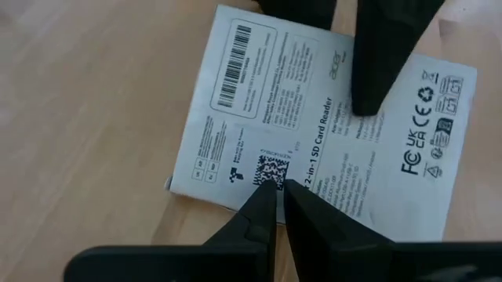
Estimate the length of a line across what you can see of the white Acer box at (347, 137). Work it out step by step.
Actual size ≈ 10.2 cm
Edge pixels: (193, 98), (457, 165)
Apparent size = √((457 - 193)² + (165 - 98)²) = 272 px
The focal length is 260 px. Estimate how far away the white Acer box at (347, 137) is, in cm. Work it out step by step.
Depth = focal length · actual size / apparent size = 260 · 10.2 / 272 = 9.8 cm
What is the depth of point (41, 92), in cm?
10.6
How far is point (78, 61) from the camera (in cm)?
11.3
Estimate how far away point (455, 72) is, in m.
0.10
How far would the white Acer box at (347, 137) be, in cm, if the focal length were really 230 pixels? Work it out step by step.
Depth = focal length · actual size / apparent size = 230 · 10.2 / 272 = 8.6 cm
